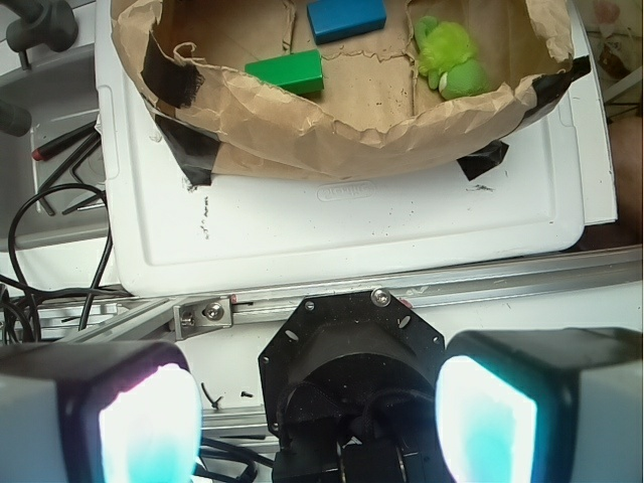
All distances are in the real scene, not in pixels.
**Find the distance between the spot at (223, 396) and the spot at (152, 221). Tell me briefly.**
Around 0.177m, point to point.

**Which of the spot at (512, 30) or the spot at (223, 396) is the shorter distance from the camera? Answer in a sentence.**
The spot at (512, 30) is nearer the lens.

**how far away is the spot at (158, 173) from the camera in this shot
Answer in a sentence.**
Its depth is about 0.299m.

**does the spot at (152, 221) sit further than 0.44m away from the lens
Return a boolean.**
false

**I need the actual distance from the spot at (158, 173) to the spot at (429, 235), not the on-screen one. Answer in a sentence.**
It's about 0.249m.

